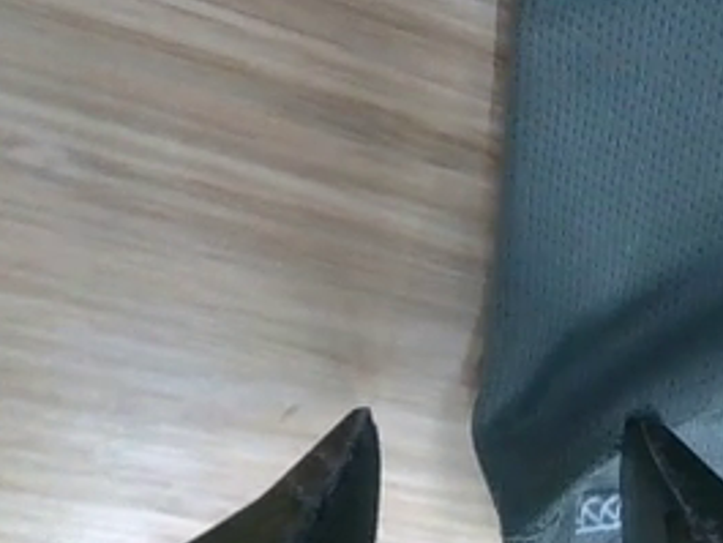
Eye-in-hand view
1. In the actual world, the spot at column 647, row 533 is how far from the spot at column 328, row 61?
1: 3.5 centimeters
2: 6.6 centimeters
2
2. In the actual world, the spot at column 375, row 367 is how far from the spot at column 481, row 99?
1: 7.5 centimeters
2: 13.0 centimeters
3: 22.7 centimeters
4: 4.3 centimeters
4
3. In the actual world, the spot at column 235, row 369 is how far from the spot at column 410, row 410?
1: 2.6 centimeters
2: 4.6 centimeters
1
